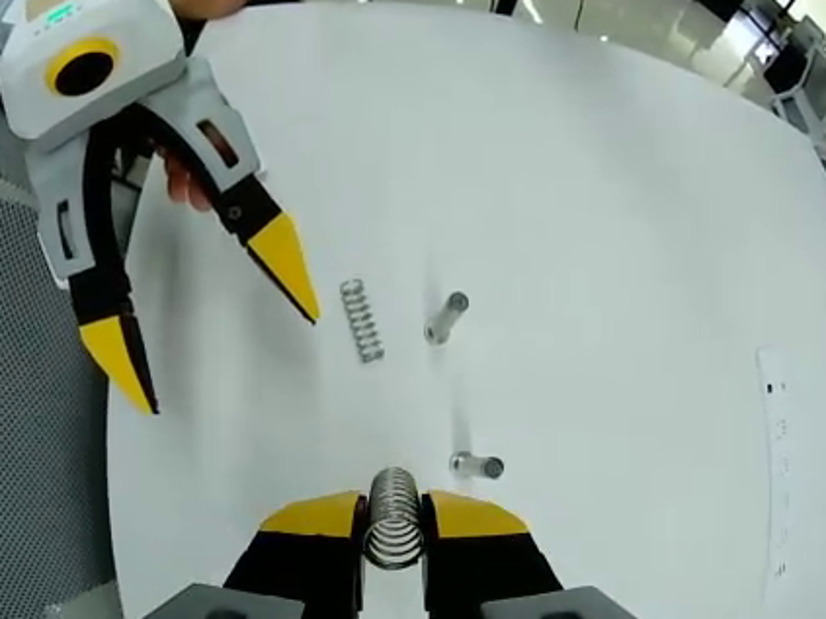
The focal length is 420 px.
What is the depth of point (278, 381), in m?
0.251
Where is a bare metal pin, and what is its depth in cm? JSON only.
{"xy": [438, 327], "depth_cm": 24.4}
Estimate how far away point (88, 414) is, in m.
0.247
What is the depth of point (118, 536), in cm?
20.6
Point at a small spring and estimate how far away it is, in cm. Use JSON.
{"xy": [356, 303], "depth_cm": 27.1}
